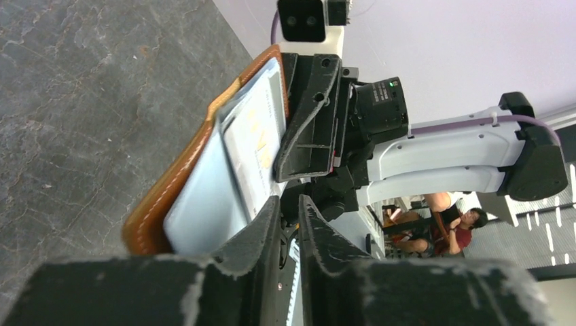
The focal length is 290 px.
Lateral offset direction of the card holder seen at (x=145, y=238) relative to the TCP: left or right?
Looks like left.

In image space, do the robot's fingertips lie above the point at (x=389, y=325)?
Yes.

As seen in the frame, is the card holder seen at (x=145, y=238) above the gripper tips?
No.

